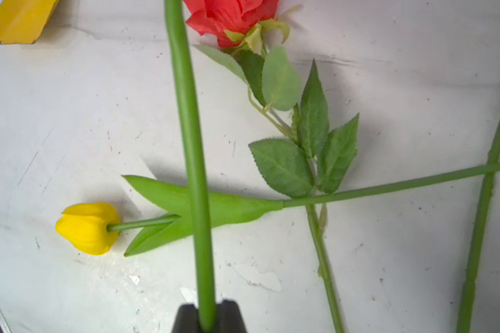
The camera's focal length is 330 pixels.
Query: How wide do my fingers need to spread to hold the yellow tulip seen at (83, 221)? Reply in plain English.
Result: Side to side, the width of the yellow tulip seen at (83, 221) is about 4.1 centimeters.
Query: Which is closer: the long green stem seen at (202, 269), the yellow tulip seen at (83, 221)? Reply in plain English.
Result: Between the long green stem seen at (202, 269) and the yellow tulip seen at (83, 221), the one that comes first in depth is the long green stem.
